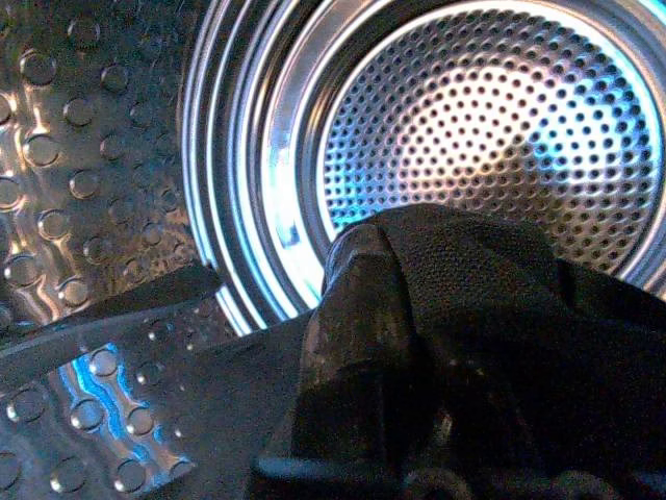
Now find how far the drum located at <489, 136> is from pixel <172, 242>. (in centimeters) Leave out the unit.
34.8
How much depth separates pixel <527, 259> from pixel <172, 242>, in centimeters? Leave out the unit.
36.3
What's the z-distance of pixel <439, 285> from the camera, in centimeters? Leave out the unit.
7.0
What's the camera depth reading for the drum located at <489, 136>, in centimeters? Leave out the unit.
42.0
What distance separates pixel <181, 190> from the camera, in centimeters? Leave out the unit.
46.1
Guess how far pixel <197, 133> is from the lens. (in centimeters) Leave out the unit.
45.7
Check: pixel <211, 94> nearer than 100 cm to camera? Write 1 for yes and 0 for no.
1
